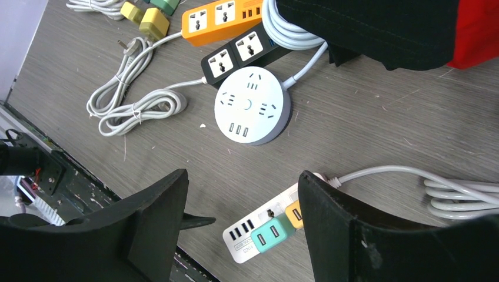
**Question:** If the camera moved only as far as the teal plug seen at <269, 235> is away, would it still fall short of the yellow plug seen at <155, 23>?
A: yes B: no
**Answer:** A: yes

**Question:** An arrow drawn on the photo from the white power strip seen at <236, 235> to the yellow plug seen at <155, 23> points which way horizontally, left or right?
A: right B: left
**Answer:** B: left

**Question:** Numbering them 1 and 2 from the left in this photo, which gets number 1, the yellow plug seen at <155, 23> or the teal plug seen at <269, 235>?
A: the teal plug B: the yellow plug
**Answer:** B: the yellow plug

